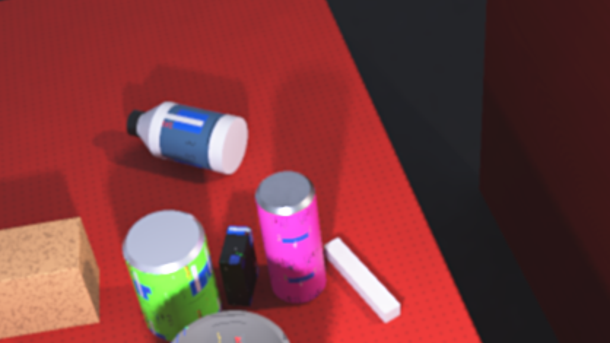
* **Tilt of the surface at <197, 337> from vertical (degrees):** 1
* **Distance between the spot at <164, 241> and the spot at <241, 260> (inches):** 3.0
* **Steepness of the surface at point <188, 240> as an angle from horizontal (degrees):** 1
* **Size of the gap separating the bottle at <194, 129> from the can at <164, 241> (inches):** 5.3
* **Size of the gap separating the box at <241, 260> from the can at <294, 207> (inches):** 0.6
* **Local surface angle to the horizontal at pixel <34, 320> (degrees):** 90
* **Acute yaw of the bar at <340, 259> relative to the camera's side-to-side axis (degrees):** 57
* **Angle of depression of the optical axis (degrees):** 45
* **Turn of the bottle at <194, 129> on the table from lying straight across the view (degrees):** 23
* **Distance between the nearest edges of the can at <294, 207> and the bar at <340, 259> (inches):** 0.6
